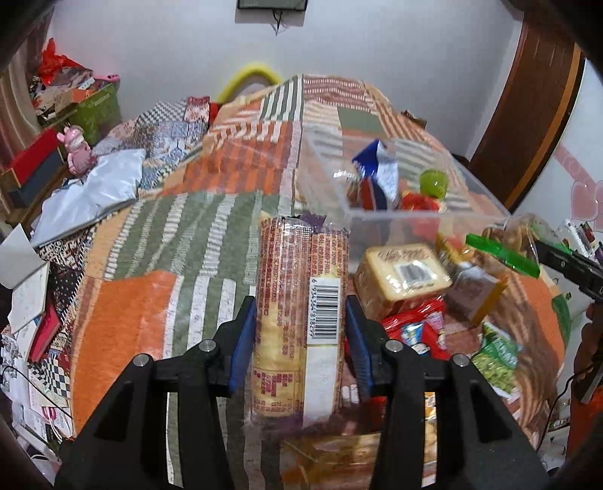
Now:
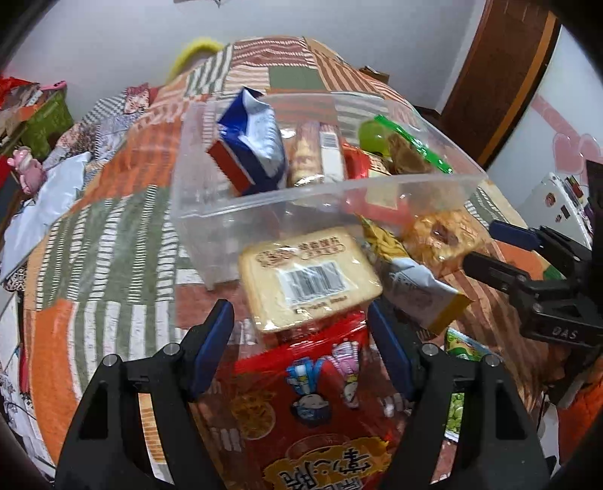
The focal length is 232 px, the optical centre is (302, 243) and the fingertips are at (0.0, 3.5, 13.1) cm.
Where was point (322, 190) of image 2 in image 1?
[416, 215]
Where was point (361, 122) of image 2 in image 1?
[421, 170]
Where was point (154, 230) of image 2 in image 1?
[262, 228]
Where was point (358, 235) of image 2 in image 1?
[432, 250]
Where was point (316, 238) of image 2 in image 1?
[411, 248]
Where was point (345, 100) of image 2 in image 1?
[403, 148]
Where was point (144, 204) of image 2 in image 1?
[253, 204]
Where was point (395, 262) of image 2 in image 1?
[460, 265]
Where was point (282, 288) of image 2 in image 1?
[398, 275]
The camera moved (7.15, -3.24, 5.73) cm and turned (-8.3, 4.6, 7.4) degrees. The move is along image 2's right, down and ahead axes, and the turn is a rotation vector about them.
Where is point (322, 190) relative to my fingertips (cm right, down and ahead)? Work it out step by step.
Same point in image 1: (416, 215)
Lens distortion: too large to triangulate
Estimated depth ≈ 11.6 cm
Right of the camera = (x − centre x) × depth ÷ focal length = (322 − 302) × 11.6 ÷ 232 = 1.0 cm
Down from the camera = (y − centre y) × depth ÷ focal length = (190 − 243) × 11.6 ÷ 232 = -2.6 cm
From the fingertips = (right, down, depth) − fingertips = (1.0, -2.6, 11.6) − (0.0, 3.5, 13.1) = (1.0, -6.1, -1.5) cm
If I closed now, would that point be between the fingertips? no
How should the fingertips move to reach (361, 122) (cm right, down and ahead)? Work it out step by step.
Same point in image 1: (421, 170)
Lens distortion: too large to triangulate
Estimated depth ≈ 26.4 cm
Right of the camera ≈ 7.6 cm
Down from the camera ≈ -15.7 cm
From the fingertips = (right, down, depth) − fingertips = (7.6, -15.7, 26.4) − (0.0, 3.5, 13.1) = (7.6, -19.2, 13.3) cm
If I closed now, would that point be between the fingertips? no
